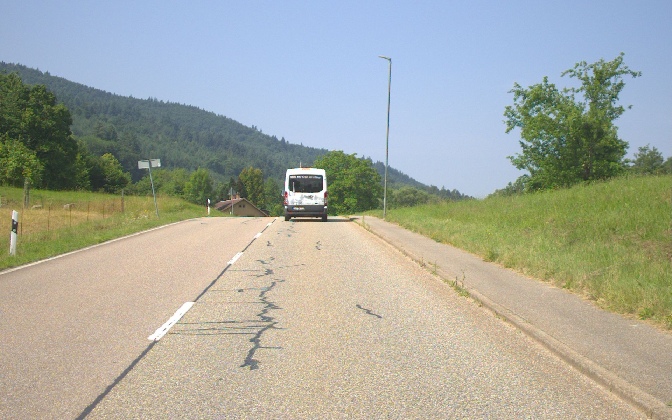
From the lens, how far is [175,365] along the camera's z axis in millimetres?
10592

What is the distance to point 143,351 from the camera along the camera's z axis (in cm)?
1149

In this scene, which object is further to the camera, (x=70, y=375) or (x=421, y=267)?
(x=421, y=267)

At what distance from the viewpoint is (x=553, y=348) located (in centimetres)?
1128

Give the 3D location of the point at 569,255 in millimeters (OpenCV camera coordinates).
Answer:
(3938, 820, 19997)

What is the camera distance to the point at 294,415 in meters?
8.22

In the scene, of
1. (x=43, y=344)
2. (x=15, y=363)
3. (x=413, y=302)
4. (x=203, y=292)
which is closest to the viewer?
(x=15, y=363)

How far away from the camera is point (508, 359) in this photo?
1078cm

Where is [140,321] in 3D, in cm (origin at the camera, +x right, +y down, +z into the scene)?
(-226, 135, 1403)

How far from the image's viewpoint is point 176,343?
12.1m

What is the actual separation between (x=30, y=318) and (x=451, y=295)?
612 cm

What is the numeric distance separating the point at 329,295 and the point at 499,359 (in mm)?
6766

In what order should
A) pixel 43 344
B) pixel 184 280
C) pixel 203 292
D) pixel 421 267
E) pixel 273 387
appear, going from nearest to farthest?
pixel 273 387
pixel 43 344
pixel 203 292
pixel 184 280
pixel 421 267

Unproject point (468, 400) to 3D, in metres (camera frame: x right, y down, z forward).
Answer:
(0.98, 1.42, 8.79)

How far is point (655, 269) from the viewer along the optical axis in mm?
15746

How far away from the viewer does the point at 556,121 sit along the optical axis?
5257 cm

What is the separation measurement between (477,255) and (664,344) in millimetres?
15222

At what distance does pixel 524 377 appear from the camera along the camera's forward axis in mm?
9760

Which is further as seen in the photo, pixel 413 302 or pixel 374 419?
pixel 413 302

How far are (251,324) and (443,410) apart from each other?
555 cm

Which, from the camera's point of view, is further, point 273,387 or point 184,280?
point 184,280

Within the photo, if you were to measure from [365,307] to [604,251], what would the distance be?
5193 millimetres

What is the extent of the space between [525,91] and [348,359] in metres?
44.4
